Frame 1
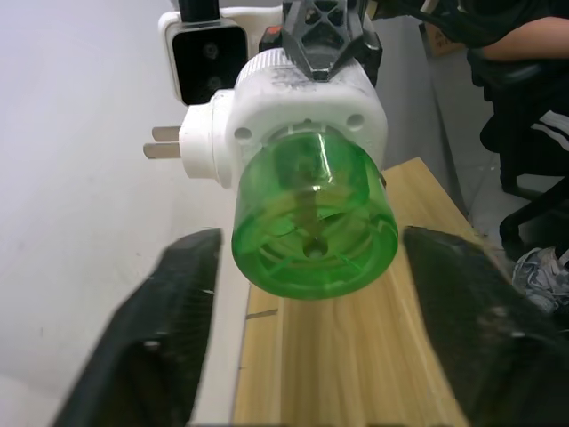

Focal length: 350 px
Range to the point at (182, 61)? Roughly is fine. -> approx. 19 centimetres
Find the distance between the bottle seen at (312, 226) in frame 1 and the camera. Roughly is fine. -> approx. 9 centimetres
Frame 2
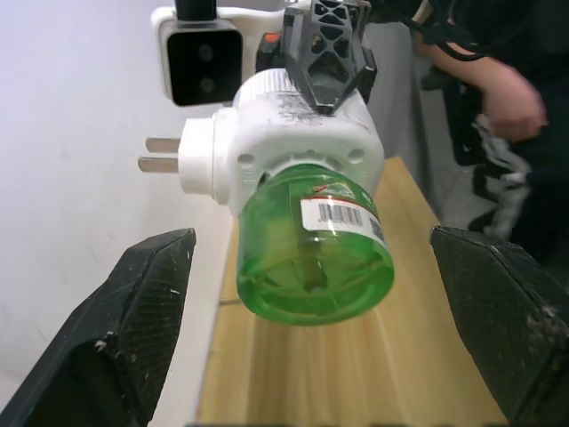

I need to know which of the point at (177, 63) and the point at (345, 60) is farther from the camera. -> the point at (177, 63)
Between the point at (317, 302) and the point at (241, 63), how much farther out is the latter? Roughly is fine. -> approx. 9 centimetres
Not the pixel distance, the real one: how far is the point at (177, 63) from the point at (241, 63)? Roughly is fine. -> approx. 3 centimetres
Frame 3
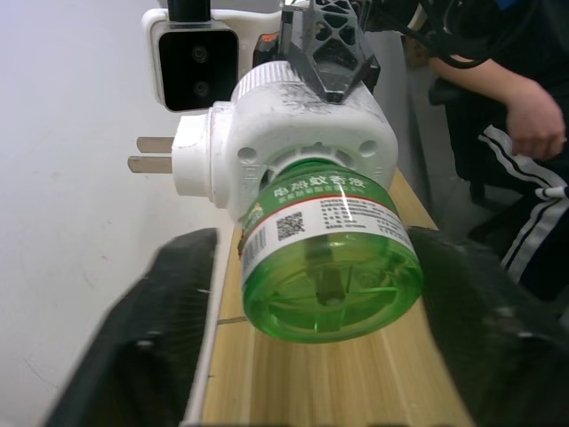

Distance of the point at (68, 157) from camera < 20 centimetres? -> nope
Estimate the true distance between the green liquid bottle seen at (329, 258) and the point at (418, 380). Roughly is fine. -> approx. 28 centimetres
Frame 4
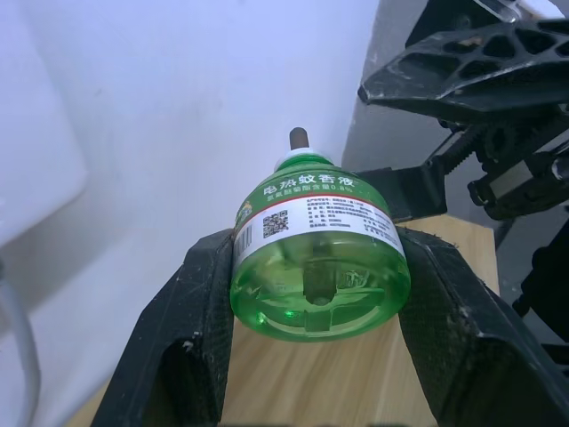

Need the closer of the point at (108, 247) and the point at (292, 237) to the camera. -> the point at (292, 237)
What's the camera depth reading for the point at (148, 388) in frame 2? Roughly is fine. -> approx. 7 centimetres
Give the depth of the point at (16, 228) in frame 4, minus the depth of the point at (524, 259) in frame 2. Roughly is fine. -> 7 centimetres
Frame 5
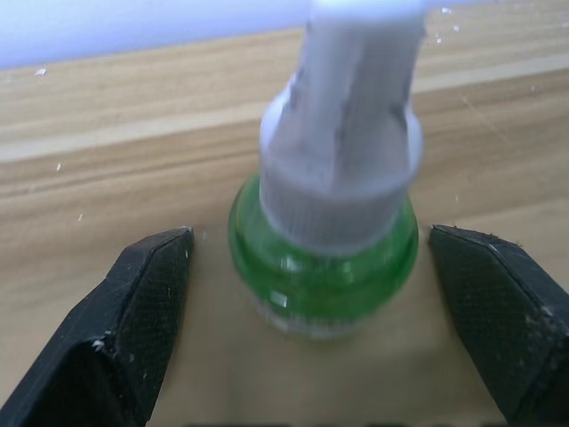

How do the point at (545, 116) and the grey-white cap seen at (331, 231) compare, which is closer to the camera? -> the grey-white cap seen at (331, 231)
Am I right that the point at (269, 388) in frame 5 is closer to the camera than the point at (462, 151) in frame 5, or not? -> yep
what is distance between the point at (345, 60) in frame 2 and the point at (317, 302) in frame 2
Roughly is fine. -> approx. 9 centimetres
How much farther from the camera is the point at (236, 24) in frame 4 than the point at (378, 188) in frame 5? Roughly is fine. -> 24 centimetres
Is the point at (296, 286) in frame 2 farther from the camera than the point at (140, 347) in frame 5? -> yep
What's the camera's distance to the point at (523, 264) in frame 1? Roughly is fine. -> approx. 96 centimetres
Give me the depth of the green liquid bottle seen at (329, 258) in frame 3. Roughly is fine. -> approx. 7 centimetres
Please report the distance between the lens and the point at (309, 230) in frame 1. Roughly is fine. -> approx. 9 centimetres
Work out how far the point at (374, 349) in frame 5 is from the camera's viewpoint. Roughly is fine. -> approx. 9 centimetres
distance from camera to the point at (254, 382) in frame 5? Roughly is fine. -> approx. 9 centimetres
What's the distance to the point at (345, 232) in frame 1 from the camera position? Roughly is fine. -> approx. 9 centimetres
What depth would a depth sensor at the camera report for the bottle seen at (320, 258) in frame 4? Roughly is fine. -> approx. 7 centimetres
